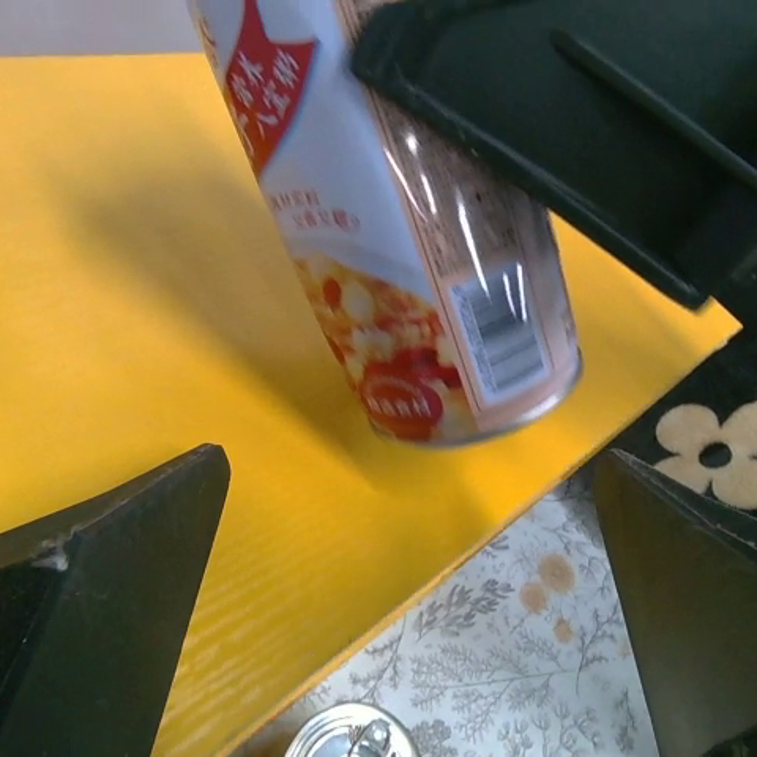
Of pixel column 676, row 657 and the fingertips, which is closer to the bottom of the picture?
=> Pixel column 676, row 657 is closer to the bottom edge than the fingertips.
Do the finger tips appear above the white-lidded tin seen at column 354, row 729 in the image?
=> Yes.
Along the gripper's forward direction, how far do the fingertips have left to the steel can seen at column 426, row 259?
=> Something like 2 cm.
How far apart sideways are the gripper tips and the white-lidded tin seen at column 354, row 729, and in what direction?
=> Estimate: 3 cm to the left.
